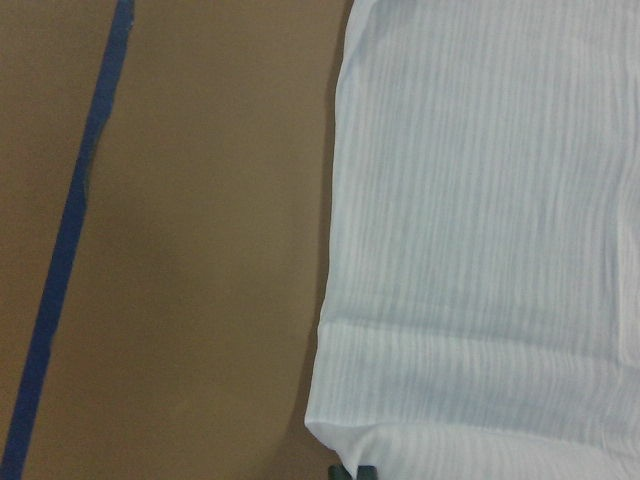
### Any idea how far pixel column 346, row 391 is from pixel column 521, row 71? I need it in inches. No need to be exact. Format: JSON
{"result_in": 7}

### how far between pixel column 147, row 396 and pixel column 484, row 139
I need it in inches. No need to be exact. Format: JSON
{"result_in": 8}

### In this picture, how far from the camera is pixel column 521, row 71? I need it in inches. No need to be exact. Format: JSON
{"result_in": 9}

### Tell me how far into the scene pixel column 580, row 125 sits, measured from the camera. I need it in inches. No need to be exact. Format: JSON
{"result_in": 9}

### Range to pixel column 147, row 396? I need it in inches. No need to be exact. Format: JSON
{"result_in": 8}

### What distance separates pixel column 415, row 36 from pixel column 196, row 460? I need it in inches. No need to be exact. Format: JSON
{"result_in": 9}

